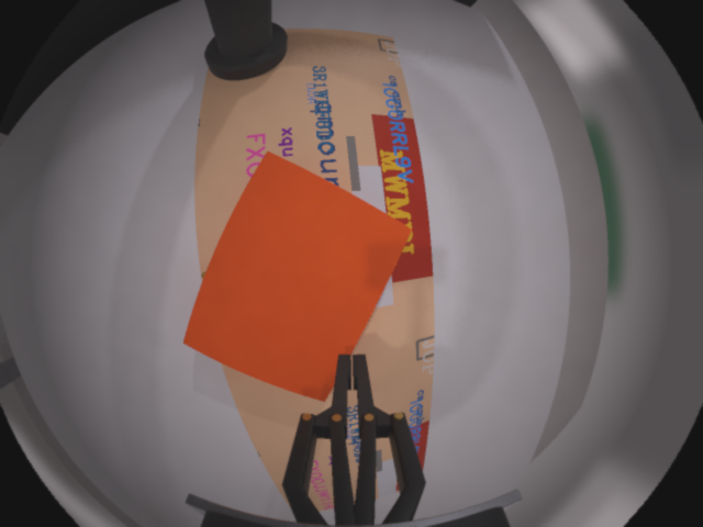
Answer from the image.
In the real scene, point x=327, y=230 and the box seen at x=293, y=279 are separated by 1.7 inches, point to point.
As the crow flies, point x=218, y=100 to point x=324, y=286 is 8.2 inches.
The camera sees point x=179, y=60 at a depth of 5.7 inches.
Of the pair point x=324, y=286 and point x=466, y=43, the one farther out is point x=466, y=43.
